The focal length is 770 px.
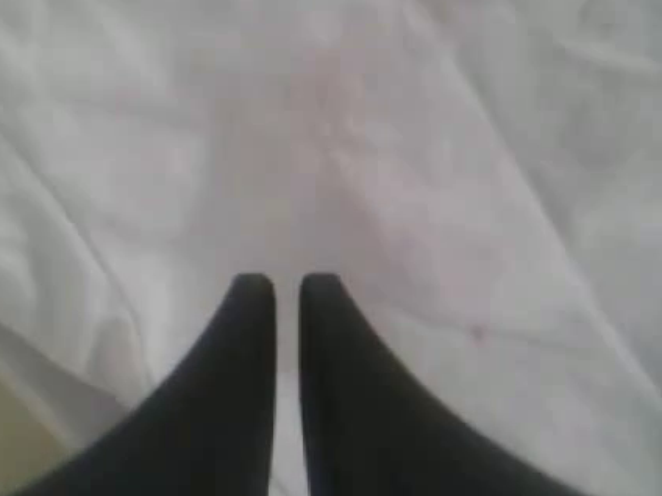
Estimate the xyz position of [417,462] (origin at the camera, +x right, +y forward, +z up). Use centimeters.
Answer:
(0.7, 7.0, -1.9)

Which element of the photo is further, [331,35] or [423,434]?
[331,35]

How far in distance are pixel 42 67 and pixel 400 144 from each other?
8.1 centimetres

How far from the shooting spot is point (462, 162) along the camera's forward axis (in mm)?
184

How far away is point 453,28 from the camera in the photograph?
176 millimetres

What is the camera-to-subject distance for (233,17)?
6.47 inches

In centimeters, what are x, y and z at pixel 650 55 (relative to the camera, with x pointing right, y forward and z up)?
(7.7, 18.8, 4.7)

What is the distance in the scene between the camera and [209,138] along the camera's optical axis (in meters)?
0.169

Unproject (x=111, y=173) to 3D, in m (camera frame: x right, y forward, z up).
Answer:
(-0.048, 0.166, 0.016)

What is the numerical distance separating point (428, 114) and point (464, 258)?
0.120 feet

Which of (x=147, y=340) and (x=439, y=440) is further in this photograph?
(x=147, y=340)

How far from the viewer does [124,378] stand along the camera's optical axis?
178mm

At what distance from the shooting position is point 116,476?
6.6 cm

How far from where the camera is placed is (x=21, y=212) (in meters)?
0.164

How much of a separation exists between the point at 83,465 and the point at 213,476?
0.47 inches

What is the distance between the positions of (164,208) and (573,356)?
0.362ft

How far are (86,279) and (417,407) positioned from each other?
109mm

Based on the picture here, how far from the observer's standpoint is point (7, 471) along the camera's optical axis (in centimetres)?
17.7

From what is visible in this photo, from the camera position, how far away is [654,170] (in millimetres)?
196
